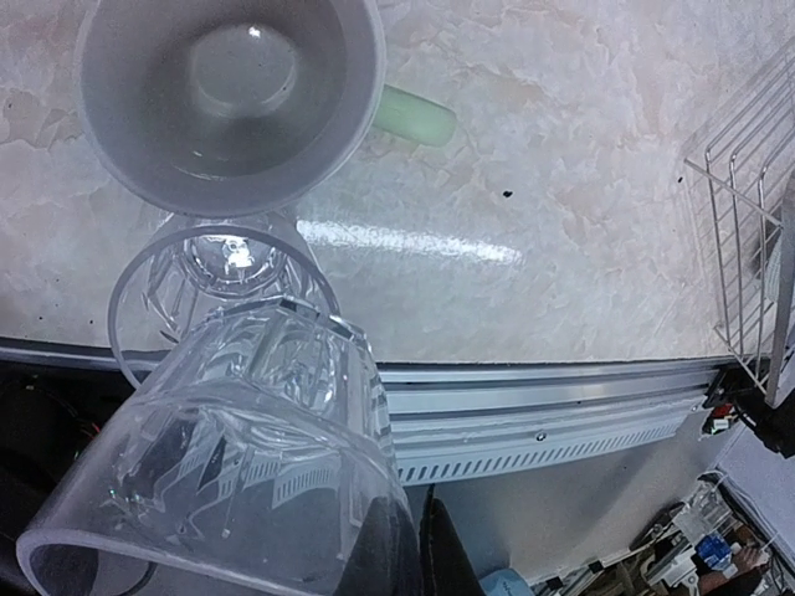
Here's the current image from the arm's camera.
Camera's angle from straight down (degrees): 34°
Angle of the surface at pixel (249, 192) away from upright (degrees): 6°
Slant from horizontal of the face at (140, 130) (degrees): 86°
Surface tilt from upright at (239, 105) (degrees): 83°
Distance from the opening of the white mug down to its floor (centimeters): 10 cm
